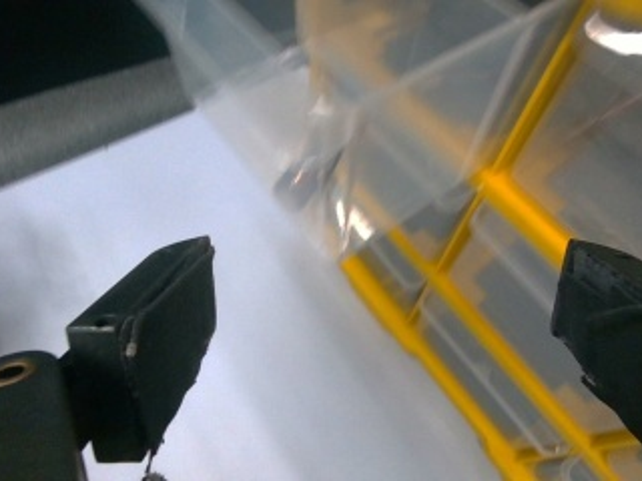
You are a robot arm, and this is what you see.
Tell me if pixel (508, 237) is beyond 0.1 m from the camera. Return a boolean.
True
Who is nearer to the camera, pixel (263, 447) or pixel (139, 351)?
Pixel (139, 351).
Depth reading at pixel (37, 61)? Round it.
Approx. 1.17 m.
checking depth order, pixel (99, 135) or pixel (171, 333) nearer the camera?
Pixel (171, 333).
